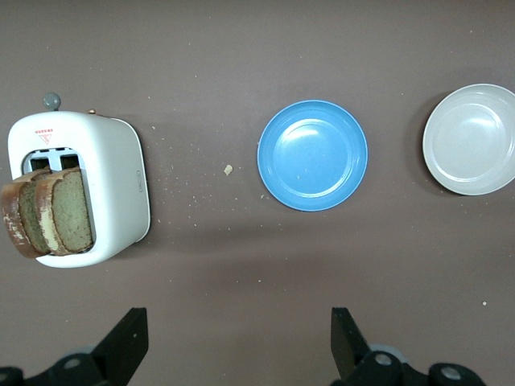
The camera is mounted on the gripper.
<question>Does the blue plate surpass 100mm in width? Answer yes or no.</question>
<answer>Yes</answer>
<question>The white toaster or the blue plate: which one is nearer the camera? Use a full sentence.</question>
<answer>Weighing the white toaster against the blue plate for camera distance, the nearer is the white toaster.</answer>
